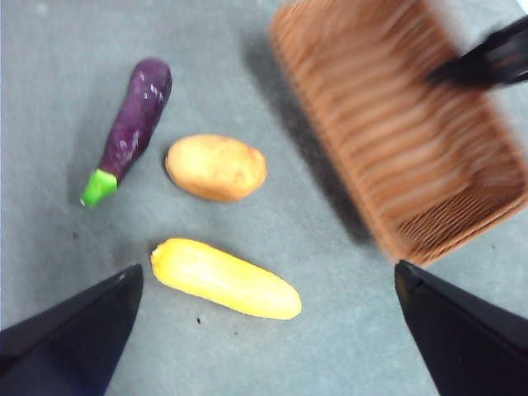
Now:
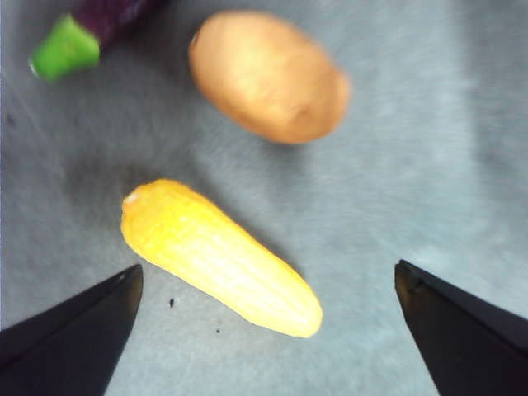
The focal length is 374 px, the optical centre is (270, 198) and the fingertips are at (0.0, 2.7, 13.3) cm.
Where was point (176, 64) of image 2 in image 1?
[161, 180]
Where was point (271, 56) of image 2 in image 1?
[210, 151]
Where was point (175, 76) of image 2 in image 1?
[162, 186]
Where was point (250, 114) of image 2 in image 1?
[209, 185]
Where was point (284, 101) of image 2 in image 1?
[224, 171]
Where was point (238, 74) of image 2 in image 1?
[195, 166]
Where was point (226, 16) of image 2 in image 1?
[179, 141]
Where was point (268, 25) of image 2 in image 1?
[203, 138]
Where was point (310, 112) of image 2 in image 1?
[242, 173]
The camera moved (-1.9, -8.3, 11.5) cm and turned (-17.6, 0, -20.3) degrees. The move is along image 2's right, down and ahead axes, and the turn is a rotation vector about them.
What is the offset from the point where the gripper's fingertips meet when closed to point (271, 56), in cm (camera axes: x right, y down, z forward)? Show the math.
Match in image 1: (210, 151)
Lens distortion: small
With the camera's turn undone = (210, 151) rotated by (17.6, 0, 20.3) degrees = (248, 7)
Parallax in y = 7 − 56 = -49 px
Pixels from centre = 7 − 198 = -191 px
Depth = (focal length × move down − pixels from centre × move ahead) / parallax = (374 × (-8.3) − (-191) × 11.5) / (-49) = (-3104.2 − (-2196.5)) / (-49) = -907.7 / (-49) = 18.5 cm
Right of the camera = (x − centre x) × depth / focal length = (271 − 270) × 18.5 / 374 = 0.0 cm
Down from the camera = (y − centre y) × depth / focal length = (56 − 198) × 18.5 / 374 = -7.0 cm
Offset = (right, down, depth) − fingertips = (0.0, -7.0, 18.5) − (0.0, 2.7, 13.3) = (0.0, -9.7, 5.2) cm
Would closing now pinch that exact spot? no
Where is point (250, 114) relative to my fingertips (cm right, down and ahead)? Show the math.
Match in image 1: (209, 185)
Lens distortion: small
With the camera's turn undone = (209, 185) rotated by (17.6, 0, 20.3) degrees = (235, 45)
Parallax in y = 45 − 114 = -69 px
Pixels from centre = 45 − 198 = -153 px
Depth = (focal length × move down − pixels from centre × move ahead) / parallax = (374 × (-8.3) − (-153) × 11.5) / (-69) = (-3104.2 − (-1759.5)) / (-69) = -1344.7 / (-69) = 19.5 cm
Right of the camera = (x − centre x) × depth / focal length = (250 − 270) × 19.5 / 374 = -1.0 cm
Down from the camera = (y − centre y) × depth / focal length = (114 − 198) × 19.5 / 374 = -4.4 cm
Offset = (right, down, depth) − fingertips = (-1.0, -4.4, 19.5) − (0.0, 2.7, 13.3) = (-1.0, -7.1, 6.2) cm
Would closing now pinch that exact spot? no
